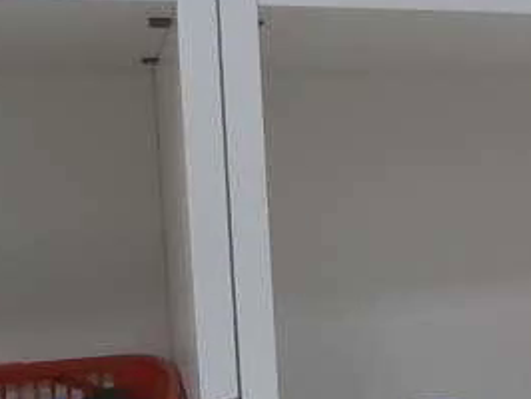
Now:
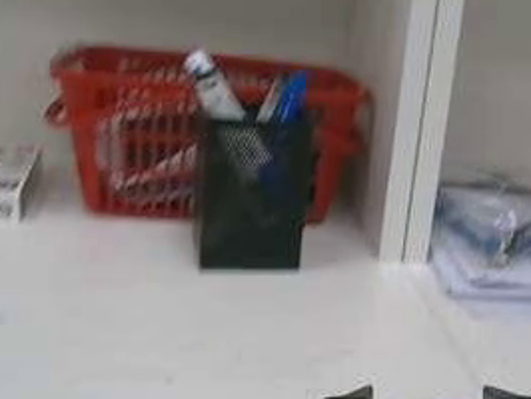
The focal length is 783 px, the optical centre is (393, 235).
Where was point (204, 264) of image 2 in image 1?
out of view
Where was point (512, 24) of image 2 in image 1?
[376, 252]
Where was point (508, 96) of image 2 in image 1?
[389, 337]
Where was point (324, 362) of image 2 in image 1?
out of view
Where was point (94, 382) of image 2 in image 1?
out of view
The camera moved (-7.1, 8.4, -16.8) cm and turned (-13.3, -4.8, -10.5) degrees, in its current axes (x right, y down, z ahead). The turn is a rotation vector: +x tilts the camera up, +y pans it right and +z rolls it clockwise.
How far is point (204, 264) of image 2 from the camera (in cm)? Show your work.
Same point in image 1: out of view, so can't triangulate
Depth by eye ≈ 53.7 cm
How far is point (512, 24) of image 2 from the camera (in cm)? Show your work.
Same point in image 1: (376, 252)
Lens distortion: small
With the camera's turn undone = (376, 252) rotated by (13.3, 4.8, 10.5) degrees = (456, 71)
Disparity in x = 456 − 512 = -56 px
Pixels from centre = 456 − 393 = 63 px
Depth = (focal length × move right − pixels from centre × move ahead) ÷ disparity = (783 × (-7.1) − 63 × (-16.8)) ÷ (-56) = (-5559.3 − (-1058.4)) ÷ (-56) = -4500.9 ÷ (-56) = 80.4 cm
